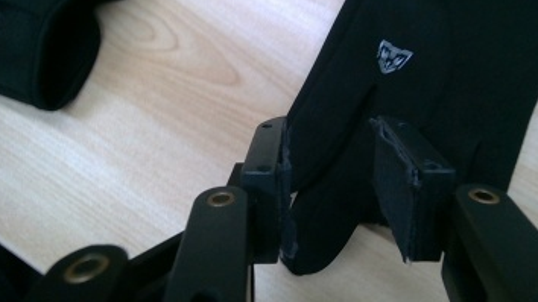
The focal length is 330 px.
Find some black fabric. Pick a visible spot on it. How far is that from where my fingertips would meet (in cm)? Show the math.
Where the fingertips would meet: pixel (329, 145), depth ≈ 11.2 cm
Black fabric: pixel (441, 47), depth ≈ 15.6 cm
Forward = object depth - fingertip depth = 15.6 - 11.2 = 4.4 cm
Right of the fingertips ≈ 5.7 cm
Down from the fingertips ≈ -4.3 cm
Straight-line distance = √(forward² + right² + down²) = √(4.4² + 5.7² + (-4.3)²) = 8.4 cm
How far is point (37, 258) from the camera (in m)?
0.145
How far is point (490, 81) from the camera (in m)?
0.155
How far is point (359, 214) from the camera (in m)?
0.144
